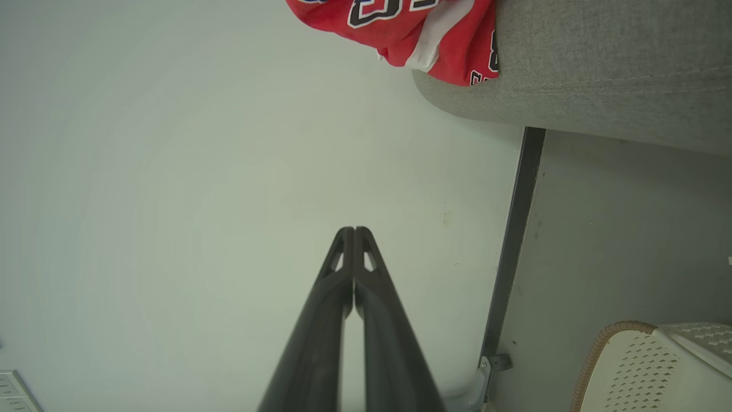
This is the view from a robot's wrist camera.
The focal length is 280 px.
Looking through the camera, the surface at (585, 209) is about 20.8 inches away.
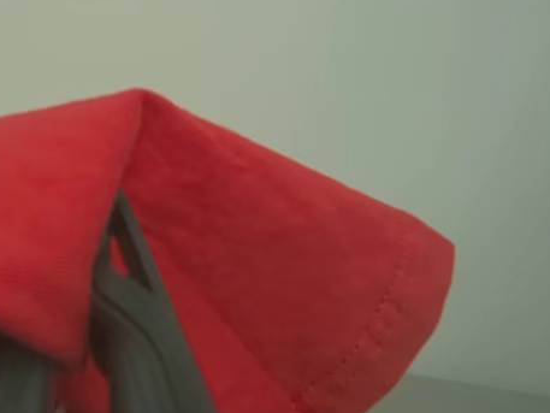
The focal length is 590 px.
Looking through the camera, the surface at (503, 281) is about 29.9 inches away.
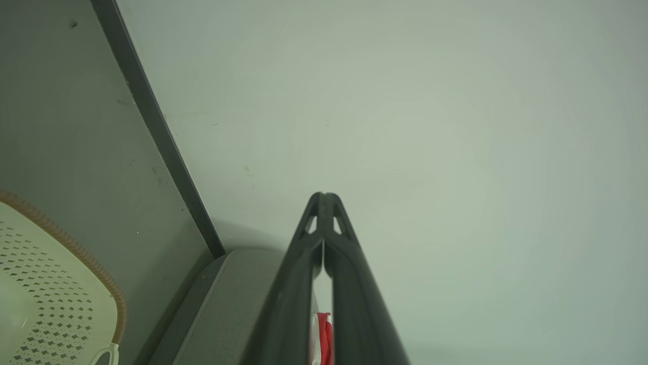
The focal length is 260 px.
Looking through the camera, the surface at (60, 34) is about 16.0 inches away.
